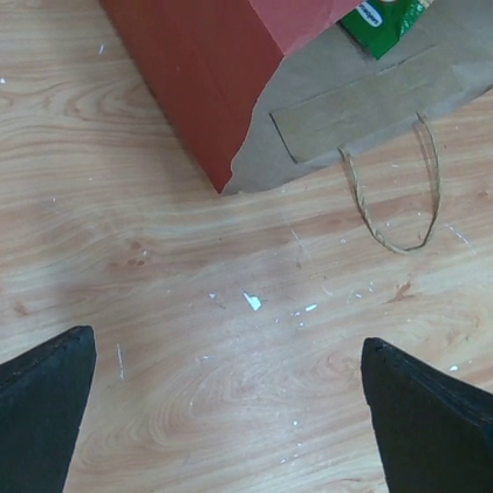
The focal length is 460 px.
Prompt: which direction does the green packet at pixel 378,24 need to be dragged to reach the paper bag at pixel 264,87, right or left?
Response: Left

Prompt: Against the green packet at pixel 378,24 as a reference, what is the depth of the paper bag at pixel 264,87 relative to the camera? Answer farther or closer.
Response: Closer

